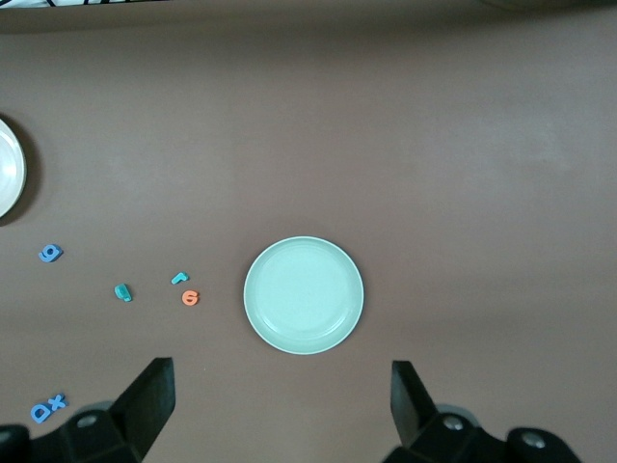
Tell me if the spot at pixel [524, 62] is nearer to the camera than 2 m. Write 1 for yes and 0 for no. 1
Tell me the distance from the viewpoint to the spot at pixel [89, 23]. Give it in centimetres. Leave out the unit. 61.2
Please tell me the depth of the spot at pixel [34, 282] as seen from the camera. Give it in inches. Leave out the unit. 25.2
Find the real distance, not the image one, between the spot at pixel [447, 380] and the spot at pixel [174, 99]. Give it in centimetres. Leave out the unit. 67.1
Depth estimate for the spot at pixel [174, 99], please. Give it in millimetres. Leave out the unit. 620
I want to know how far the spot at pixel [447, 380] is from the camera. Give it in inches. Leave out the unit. 25.6
